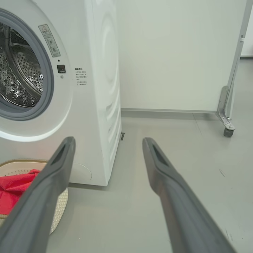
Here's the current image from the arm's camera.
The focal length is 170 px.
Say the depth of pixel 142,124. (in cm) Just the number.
121.6

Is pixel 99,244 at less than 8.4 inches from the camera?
No.

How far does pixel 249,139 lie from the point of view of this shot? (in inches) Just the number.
40.8

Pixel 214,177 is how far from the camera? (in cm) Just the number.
78.4

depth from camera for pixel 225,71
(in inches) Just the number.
42.0

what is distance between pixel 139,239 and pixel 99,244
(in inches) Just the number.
5.2

